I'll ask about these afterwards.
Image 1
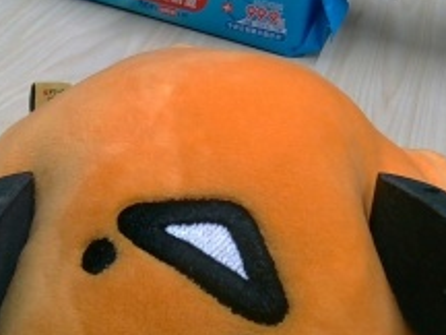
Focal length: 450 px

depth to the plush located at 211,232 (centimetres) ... 8
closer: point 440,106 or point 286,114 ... point 286,114
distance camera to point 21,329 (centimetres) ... 7
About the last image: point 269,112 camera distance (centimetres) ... 8
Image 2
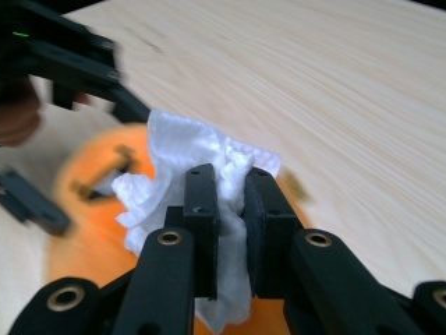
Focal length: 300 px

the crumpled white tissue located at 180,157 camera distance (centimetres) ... 11
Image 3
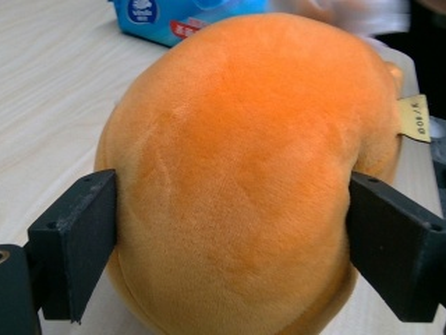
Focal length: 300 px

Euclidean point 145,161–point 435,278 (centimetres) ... 7
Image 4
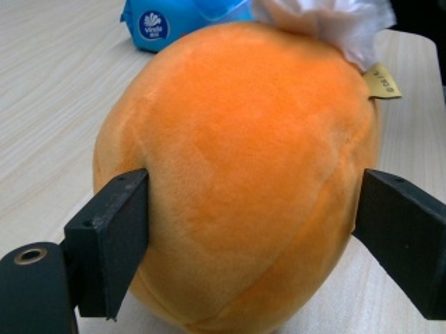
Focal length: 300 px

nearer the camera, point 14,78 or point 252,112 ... point 252,112
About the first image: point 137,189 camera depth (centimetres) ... 8
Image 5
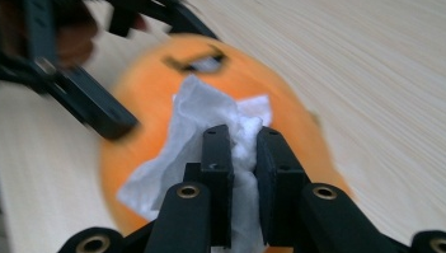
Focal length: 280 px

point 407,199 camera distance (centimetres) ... 20
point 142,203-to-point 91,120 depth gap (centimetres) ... 3
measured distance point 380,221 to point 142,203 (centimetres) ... 17
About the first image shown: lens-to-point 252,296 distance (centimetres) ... 7
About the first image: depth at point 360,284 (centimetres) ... 8
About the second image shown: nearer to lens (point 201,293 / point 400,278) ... point 201,293
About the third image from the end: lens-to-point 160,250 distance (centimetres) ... 7
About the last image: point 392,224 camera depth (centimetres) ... 19
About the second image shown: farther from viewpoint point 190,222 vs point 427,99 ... point 427,99
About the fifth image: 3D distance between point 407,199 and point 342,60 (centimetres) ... 16
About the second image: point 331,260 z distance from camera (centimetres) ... 6
